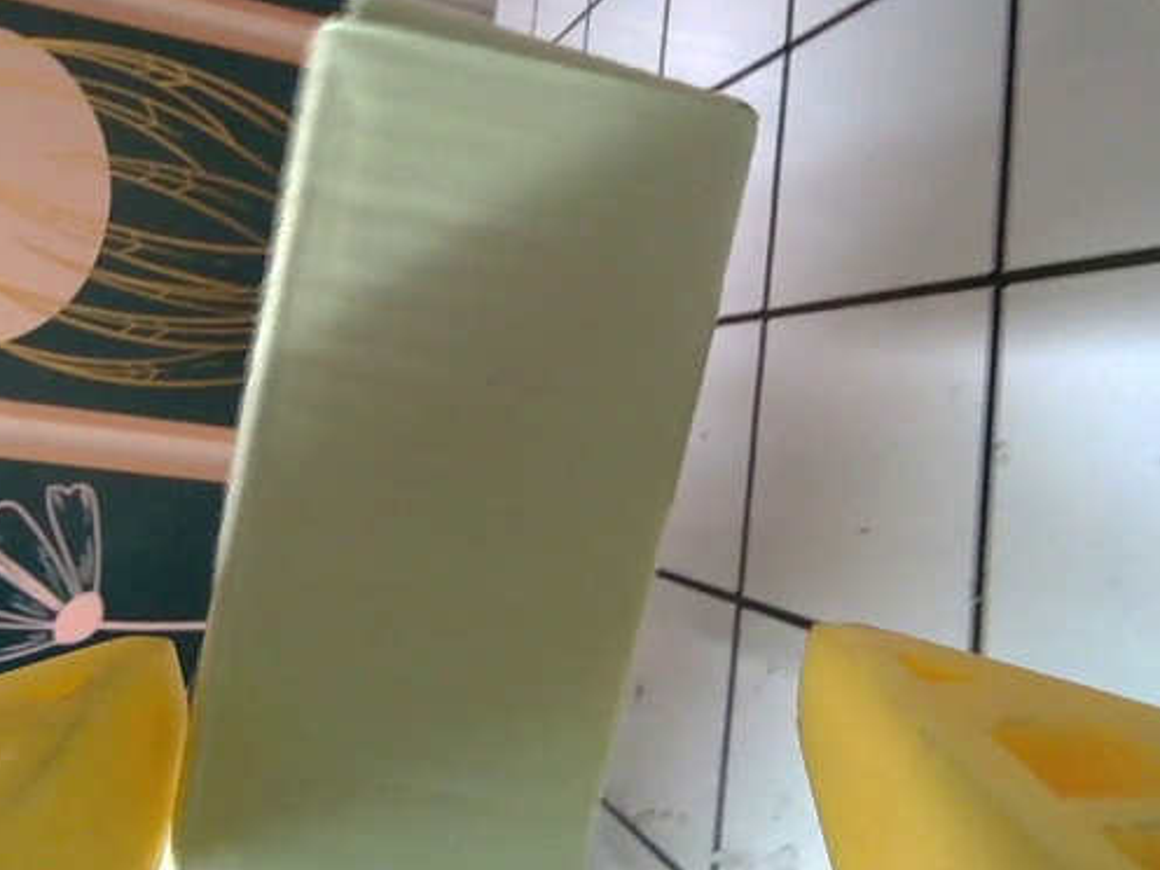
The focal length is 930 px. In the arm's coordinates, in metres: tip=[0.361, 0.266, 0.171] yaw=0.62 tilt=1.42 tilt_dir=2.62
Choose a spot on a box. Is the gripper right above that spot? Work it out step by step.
Box: pixel (468, 471)
Where the gripper would land: (487, 680)
Offset right in the picture ≈ 0.020 m, after correcting for the viewing angle (in raw pixels, the point is left of the landing spot)
Offset up in the picture ≈ 0.012 m
Picture right, in the arm's axes = (cos(yaw), sin(yaw)) = (cos(0.62), sin(0.62)) = (0.814, 0.581)
Picture up, in the arm's axes = (-sin(yaw), cos(yaw)) = (-0.581, 0.814)
Move = offset right × picture right + offset up × picture up = 0.020 × (0.814, 0.581) + 0.012 × (-0.581, 0.814) = (0.009, 0.021) m
Goal = tip + move = (0.361, 0.266) + (0.009, 0.021) = (0.370, 0.287) m
Length of the move = √(0.009² + 0.021²) = 0.023 m
Lined up (within 0.02 m)? 0.023 ≥ 0.02, so no
